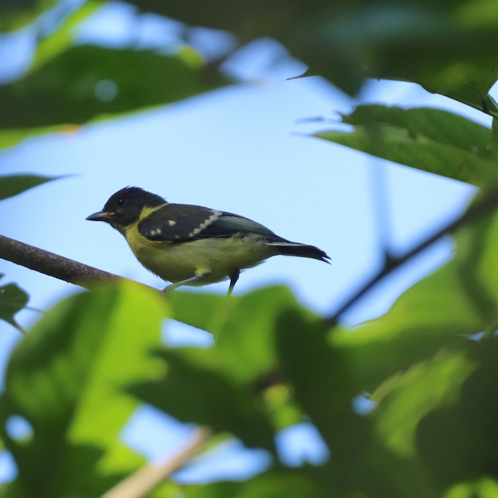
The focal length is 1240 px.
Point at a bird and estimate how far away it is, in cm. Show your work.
Location: (193, 238)
Opposite edges: (88, 216), (328, 261)
Size in pixels = sqrt((328 - 88)**2 + (261 - 216)**2) = 244 px
Real size ~ 11.0 cm
Distance = focal length * real size / size in pixels = 1240 * 11.0 / 244 = 55.9 cm
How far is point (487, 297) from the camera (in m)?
0.238
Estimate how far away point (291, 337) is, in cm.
23.4
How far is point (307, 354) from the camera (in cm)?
23.4
